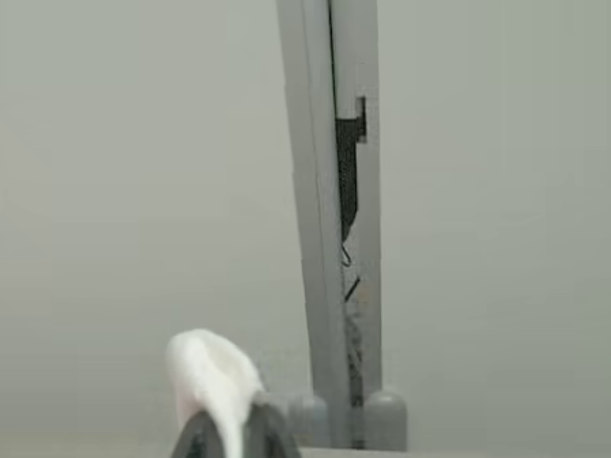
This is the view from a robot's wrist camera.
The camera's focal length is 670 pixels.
Q: Give the depth of the surface at (139, 50) relative to the camera. Roughly is fine. Use a full sentence.
A: Along the camera's viewing axis, the surface at (139, 50) is 553 mm out.
Q: What's the range from the camera to the grey post @ (320, 137)? Roughly is fine. Use a full sentence.
A: Along the camera's viewing axis, the grey post @ (320, 137) is 557 mm out.
Q: what depth is the surface at (481, 76) at
Roughly is fine. Use a full sentence.
A: Measured from the camera, the surface at (481, 76) is 534 mm away.
